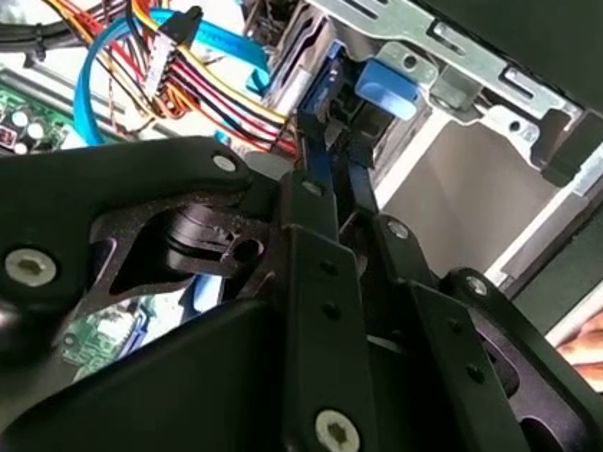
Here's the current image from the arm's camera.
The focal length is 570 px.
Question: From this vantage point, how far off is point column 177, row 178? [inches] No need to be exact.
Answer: Roughly 4 inches.

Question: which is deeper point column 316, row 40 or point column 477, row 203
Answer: Point column 477, row 203.

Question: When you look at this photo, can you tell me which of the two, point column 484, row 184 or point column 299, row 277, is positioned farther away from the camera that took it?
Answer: Point column 484, row 184.

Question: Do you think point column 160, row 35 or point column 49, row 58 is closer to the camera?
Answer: Point column 160, row 35.

